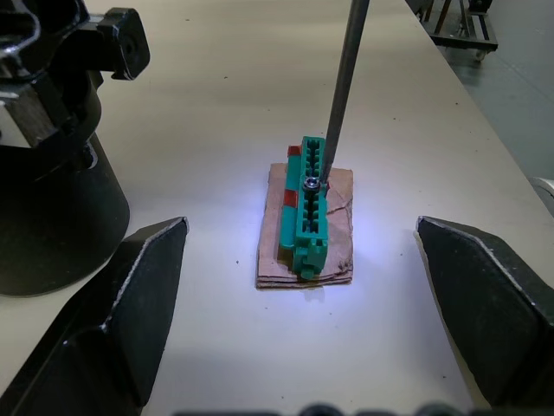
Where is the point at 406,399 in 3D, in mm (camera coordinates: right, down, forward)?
(29, 44, 74)

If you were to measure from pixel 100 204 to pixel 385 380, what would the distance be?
0.09 m

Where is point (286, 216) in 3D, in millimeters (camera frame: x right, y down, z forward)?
(3, 3, 98)

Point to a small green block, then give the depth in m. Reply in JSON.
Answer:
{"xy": [311, 204], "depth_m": 0.100}

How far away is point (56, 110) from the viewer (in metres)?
0.06

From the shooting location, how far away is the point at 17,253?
3.21 inches

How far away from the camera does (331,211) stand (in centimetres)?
10.7

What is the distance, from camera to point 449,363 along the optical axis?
0.08 meters

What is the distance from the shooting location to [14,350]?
0.08 m

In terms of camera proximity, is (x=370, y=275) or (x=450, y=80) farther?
(x=450, y=80)

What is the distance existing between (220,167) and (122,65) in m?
0.06

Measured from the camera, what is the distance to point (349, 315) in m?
0.09

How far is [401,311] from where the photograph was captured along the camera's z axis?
89 millimetres

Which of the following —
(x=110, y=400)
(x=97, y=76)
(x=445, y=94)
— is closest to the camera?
(x=110, y=400)

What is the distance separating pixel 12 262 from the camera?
0.272ft

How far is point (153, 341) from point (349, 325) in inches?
1.88

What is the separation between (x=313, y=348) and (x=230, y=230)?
1.73 inches

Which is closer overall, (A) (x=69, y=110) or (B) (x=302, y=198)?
(A) (x=69, y=110)
